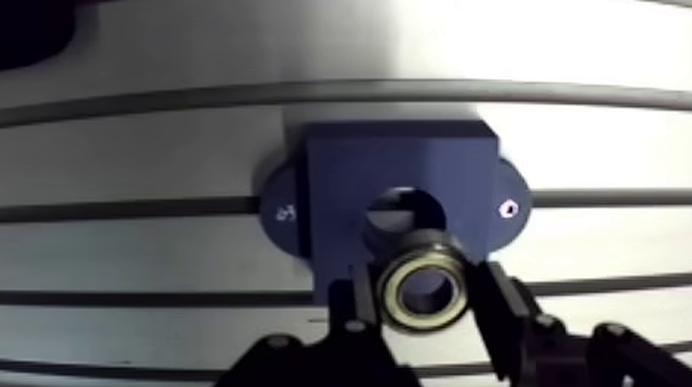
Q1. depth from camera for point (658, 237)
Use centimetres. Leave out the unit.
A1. 26.0

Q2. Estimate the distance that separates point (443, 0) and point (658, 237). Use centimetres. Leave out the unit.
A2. 16.4

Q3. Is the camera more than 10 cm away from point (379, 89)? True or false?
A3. true

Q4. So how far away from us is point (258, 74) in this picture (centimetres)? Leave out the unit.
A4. 22.5

